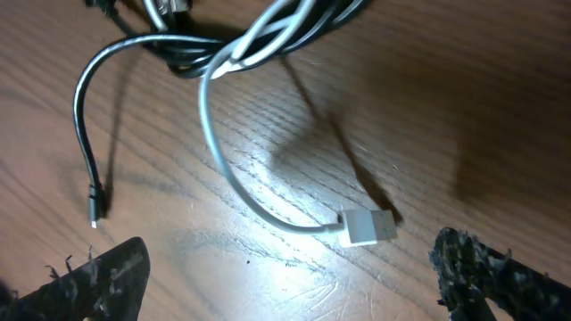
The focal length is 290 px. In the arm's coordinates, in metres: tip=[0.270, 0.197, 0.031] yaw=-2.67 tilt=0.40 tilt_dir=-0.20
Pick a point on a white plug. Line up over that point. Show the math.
White plug: pixel (369, 226)
Going straight down, the gripper lands at: (312, 218)
Gap right in the picture ≈ 0.026 m
Gap up in the picture ≈ 0.005 m, ignoring height (the point only appears below the landing spot because of the viewpoint)
Picture right, in the arm's axes = (cos(yaw), sin(yaw)) = (cos(-2.67), sin(-2.67)) = (-0.891, -0.454)
Picture up, in the arm's axes = (-sin(yaw), cos(yaw)) = (0.454, -0.891)
Move = gap right × picture right + gap up × picture up = 0.026 × (-0.891, -0.454) + 0.005 × (0.454, -0.891) = (-0.021, -0.016) m
Target = tip + move = (0.270, 0.197) + (-0.021, -0.016) = (0.249, 0.181) m
Distance to move = √((-0.021)² + (-0.016)²) = 0.026 m
Lined up before the move (within 0.02 m)? 0.026 ≥ 0.02, so no
